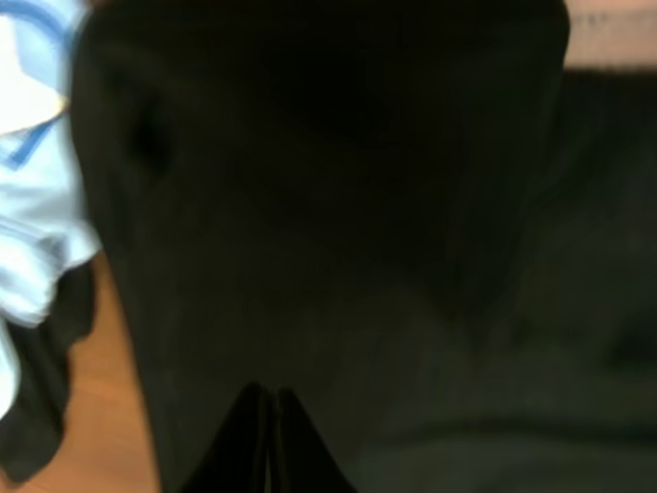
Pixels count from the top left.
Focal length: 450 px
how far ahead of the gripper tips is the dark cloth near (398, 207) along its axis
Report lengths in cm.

Approximately 10.2cm.

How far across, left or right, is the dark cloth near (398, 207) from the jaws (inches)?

Roughly 2.1in to the right for the dark cloth near (398, 207).

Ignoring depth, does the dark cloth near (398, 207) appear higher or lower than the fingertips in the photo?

The dark cloth near (398, 207) is higher in the photo.

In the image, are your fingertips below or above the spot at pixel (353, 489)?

In the image, the fingertips are above the spot at pixel (353, 489).

